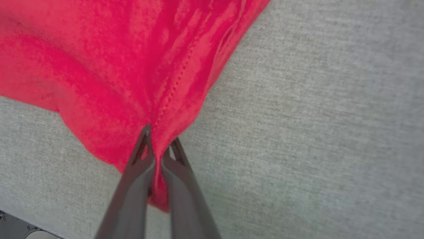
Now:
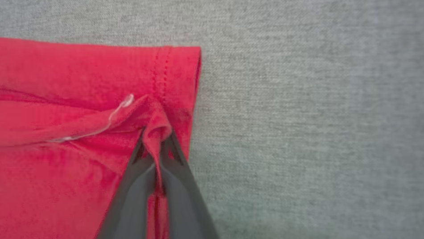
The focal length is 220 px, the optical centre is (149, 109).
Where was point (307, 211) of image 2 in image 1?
[335, 194]
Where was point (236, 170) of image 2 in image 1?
[276, 149]
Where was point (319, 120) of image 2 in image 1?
[366, 113]
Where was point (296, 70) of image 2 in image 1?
[355, 60]
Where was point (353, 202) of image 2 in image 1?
[379, 192]
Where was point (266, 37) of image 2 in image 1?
[333, 21]
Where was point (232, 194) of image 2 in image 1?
[266, 171]
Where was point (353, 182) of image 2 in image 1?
[383, 174]
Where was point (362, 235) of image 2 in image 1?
[379, 222]
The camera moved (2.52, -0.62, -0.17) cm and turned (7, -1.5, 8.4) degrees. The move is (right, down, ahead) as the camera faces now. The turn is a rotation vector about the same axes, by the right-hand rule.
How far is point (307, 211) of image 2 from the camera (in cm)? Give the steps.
Match in image 1: (335, 194)
Lens distortion: too large to triangulate
Estimated depth ≈ 9.2 cm
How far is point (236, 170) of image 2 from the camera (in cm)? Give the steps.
Match in image 1: (276, 149)
Lens distortion: small
With the camera's turn undone = (276, 149) rotated by (-7, 1.5, -8.4) degrees = (294, 158)
Shift in x = 294 - 236 = 58 px
Pixels from centre = 294 - 149 = 145 px
Depth = (focal length · move right - pixels from centre · move ahead) / shift = (220 · 2.52 - 145 · (-0.17)) / 58 = (554.4 - (-24.65)) / 58 = 579.05 / 58 = 10.0 cm
